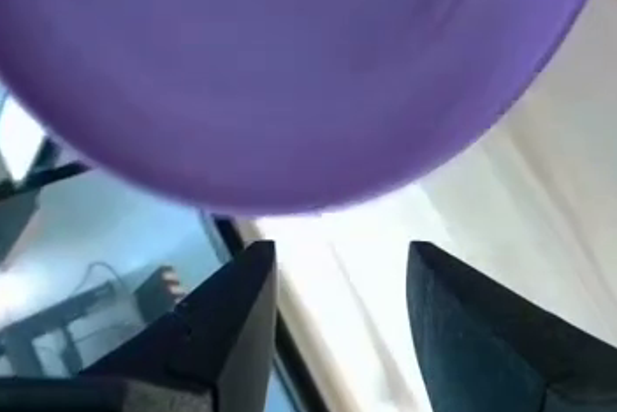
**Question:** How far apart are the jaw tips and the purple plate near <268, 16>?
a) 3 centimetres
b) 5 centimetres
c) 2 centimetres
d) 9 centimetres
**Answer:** d) 9 centimetres

